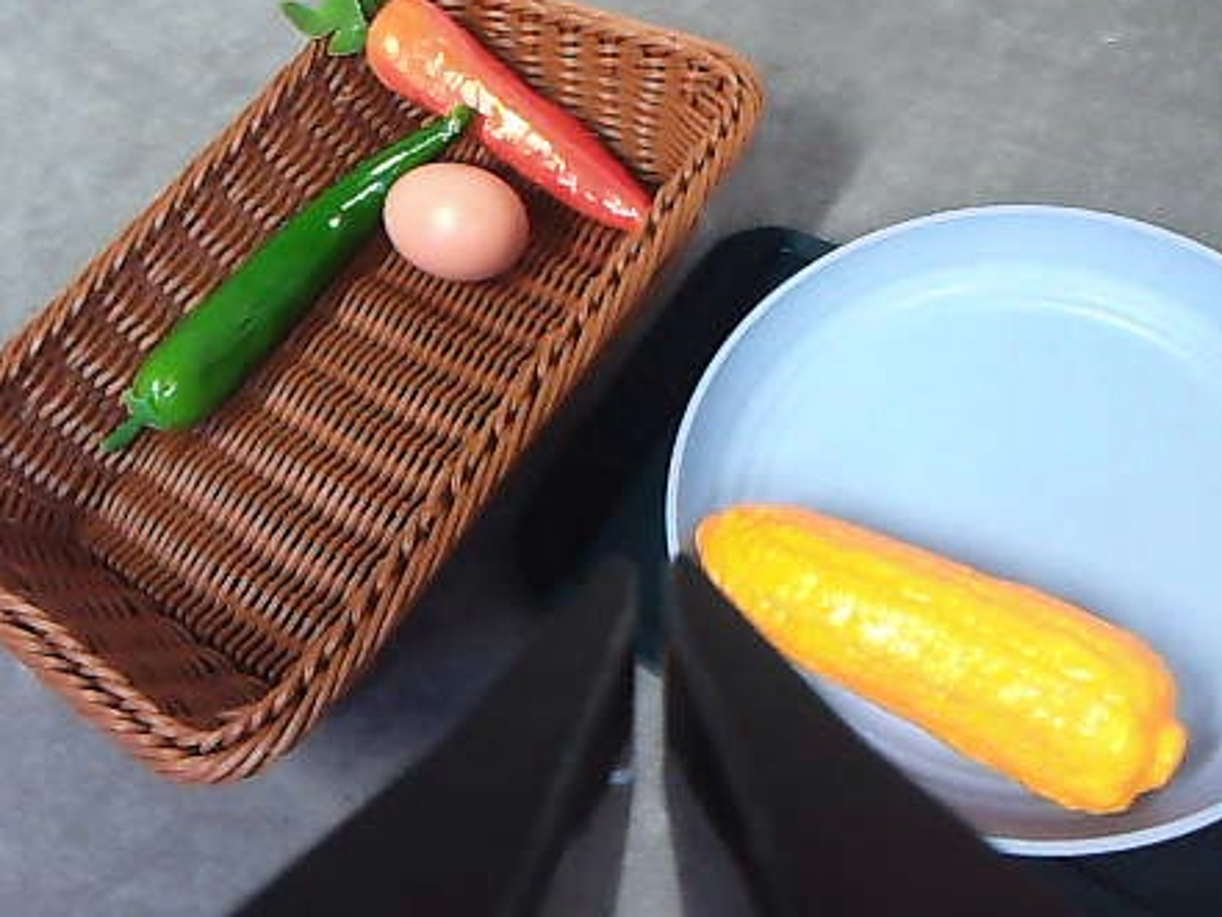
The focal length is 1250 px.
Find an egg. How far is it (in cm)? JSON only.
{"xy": [458, 220], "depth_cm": 45.7}
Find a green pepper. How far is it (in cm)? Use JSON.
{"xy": [217, 344], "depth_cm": 45.6}
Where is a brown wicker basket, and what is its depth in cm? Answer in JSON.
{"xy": [206, 580], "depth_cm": 43.1}
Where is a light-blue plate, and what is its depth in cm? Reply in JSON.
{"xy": [1068, 400], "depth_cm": 39.6}
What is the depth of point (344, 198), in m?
0.486
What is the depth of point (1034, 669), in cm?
30.9
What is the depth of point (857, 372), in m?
0.418
